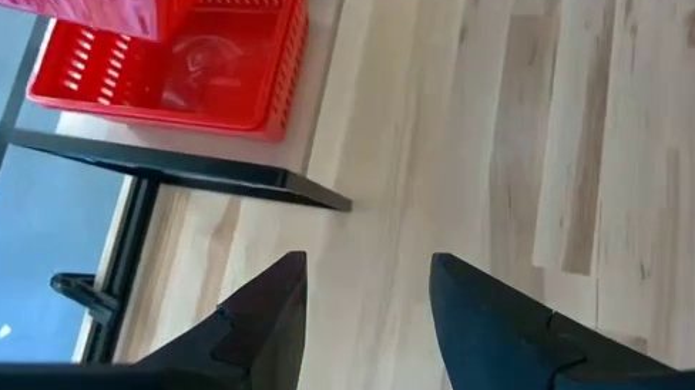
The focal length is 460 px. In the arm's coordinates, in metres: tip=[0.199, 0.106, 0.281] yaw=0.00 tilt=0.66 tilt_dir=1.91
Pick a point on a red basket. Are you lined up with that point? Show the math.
Red basket: pixel (210, 81)
Where the gripper would land, going straight down: (437, 307)
Gap right in the image ≈ -0.136 m
Gap up in the image ≈ 0.146 m
Image right, in the arm's axes = (cos(yaw), sin(yaw)) = (cos(0.00), sin(0.00)) = (1.000, 0.000)
Image up, in the arm's axes = (-sin(yaw), cos(yaw)) = (0.000, 1.000)
Move = gap right × image right + gap up × image up = -0.136 × (1.000, 0.000) + 0.146 × (0.000, 1.000) = (-0.136, 0.146) m
New position = tip + move = (0.199, 0.106) + (-0.136, 0.146) = (0.063, 0.252) m
Distance to move = √((-0.136)² + 0.146²) = 0.200 m
Lined up (within 0.02 m)? 0.200 ≥ 0.02, so no
